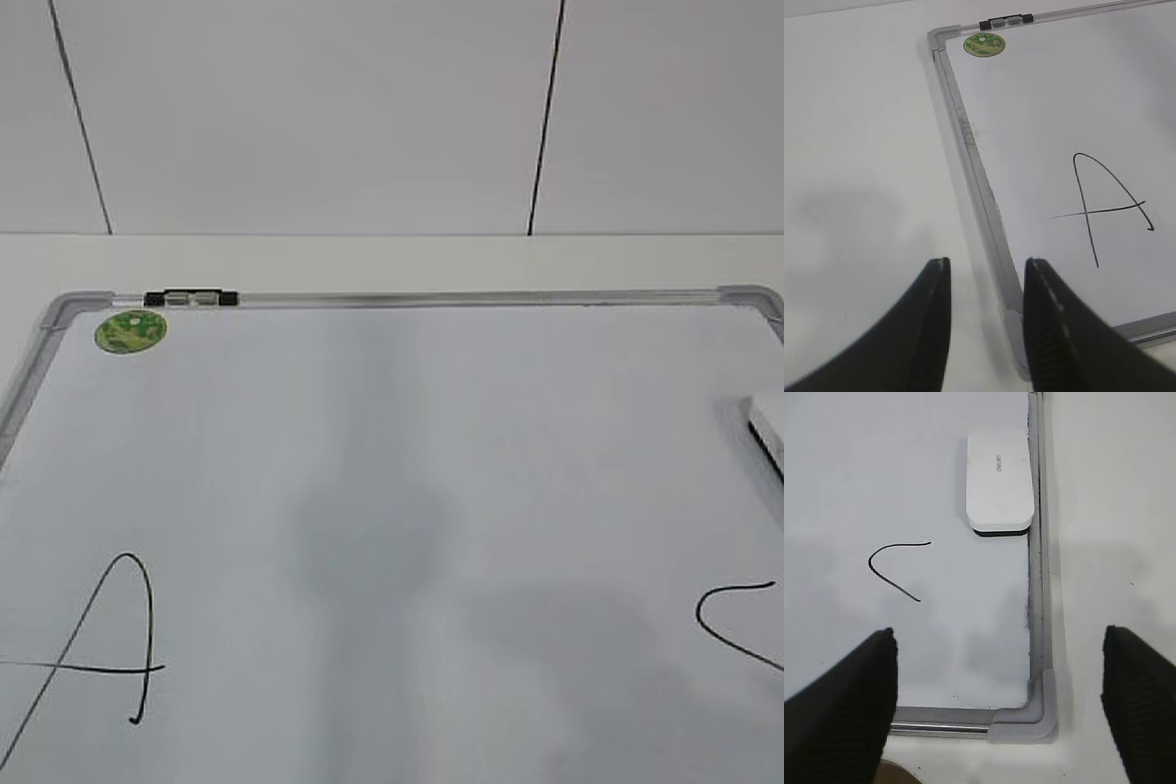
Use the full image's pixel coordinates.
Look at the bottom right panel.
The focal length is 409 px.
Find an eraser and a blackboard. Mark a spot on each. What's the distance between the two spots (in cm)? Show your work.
Eraser: at (999, 481), depth ≈ 40.4 cm
Blackboard: at (834, 475), depth ≈ 42.2 cm
Gap in the image plane ≈ 16.9 cm
Depth gap = 42.2 − 40.4 = 1.8 cm
Distance = √(gap in the image plane² + depth gap²) = √(16.9² + 1.8²) = 17.0 cm
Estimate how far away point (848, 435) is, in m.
0.457
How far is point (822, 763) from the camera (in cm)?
7.2
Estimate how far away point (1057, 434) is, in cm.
46.2
